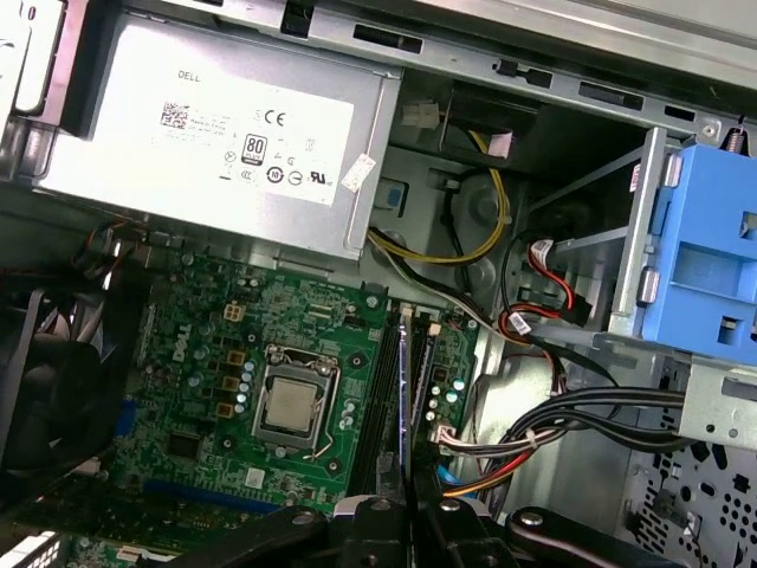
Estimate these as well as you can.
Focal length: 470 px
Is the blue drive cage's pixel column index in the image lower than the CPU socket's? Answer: No
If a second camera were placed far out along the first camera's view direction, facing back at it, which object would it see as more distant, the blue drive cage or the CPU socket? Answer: The blue drive cage
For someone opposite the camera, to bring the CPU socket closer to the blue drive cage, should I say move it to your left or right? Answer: Left
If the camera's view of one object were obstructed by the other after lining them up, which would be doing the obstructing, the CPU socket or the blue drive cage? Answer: The blue drive cage
